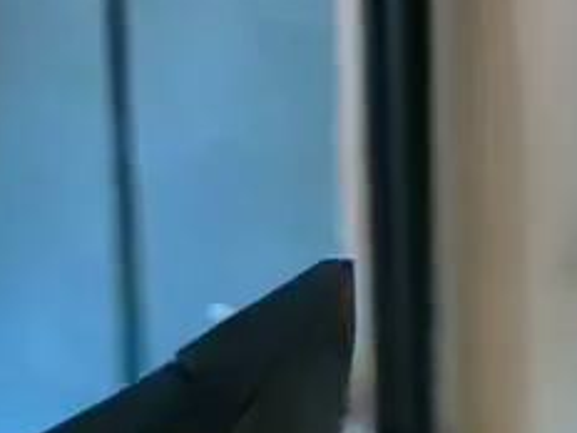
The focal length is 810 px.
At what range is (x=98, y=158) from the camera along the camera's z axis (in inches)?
74.88

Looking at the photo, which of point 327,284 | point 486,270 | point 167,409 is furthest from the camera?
point 486,270

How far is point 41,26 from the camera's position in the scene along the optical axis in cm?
197.9

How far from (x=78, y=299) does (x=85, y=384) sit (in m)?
0.205

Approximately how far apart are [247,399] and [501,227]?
228 mm

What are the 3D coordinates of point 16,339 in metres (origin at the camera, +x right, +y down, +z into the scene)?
(-0.660, 0.303, 2.228)

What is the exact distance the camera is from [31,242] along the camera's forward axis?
6.972ft

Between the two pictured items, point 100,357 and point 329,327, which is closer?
point 329,327

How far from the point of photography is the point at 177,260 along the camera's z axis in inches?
70.06

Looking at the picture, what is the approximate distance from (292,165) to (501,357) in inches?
49.00

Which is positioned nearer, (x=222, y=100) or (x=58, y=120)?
(x=222, y=100)

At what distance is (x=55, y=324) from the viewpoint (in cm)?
210.4

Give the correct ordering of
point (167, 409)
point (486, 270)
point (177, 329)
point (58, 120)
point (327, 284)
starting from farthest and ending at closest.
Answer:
point (58, 120) → point (177, 329) → point (486, 270) → point (327, 284) → point (167, 409)

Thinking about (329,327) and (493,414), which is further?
(493,414)

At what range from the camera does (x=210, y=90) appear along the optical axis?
5.372ft

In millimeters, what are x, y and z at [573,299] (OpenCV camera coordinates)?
(98, 29, 269)

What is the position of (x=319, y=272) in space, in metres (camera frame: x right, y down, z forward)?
(0.004, 0.007, 0.101)

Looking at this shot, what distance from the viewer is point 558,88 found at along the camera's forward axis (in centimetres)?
26.1

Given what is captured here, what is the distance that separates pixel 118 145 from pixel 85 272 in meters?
0.330

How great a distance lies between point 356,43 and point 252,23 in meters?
1.279

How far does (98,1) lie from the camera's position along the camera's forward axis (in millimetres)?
1825

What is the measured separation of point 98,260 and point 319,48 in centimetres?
80.2

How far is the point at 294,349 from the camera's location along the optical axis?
3.19 inches
